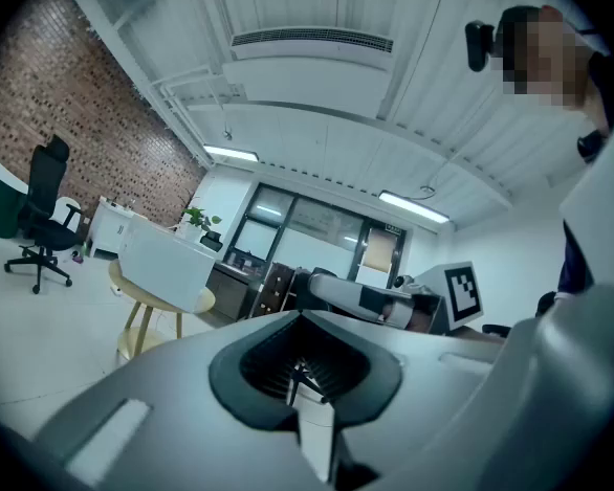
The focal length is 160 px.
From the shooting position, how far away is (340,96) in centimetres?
110.9

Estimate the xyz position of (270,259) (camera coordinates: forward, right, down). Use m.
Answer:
(3.189, -0.740, 0.283)

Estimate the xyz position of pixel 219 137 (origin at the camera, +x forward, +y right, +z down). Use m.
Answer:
(2.565, -1.785, -2.186)

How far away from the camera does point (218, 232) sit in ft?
9.862

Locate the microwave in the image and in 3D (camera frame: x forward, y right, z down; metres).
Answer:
(167, 265), at (0.501, -0.549, 0.085)

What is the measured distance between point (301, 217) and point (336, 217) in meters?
0.777

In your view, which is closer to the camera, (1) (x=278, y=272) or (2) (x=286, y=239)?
(1) (x=278, y=272)

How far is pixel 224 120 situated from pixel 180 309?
2807mm

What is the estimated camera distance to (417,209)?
2.066 metres

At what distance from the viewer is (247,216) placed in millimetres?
3367

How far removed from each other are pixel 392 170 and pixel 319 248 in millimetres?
1989

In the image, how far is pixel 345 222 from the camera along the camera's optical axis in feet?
10.976

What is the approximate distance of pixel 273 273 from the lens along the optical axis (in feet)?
6.175

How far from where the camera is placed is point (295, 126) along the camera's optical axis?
1952 millimetres

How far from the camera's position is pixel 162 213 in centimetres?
257.3

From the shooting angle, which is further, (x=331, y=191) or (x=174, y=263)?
(x=331, y=191)

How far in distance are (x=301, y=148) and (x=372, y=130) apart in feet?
4.271
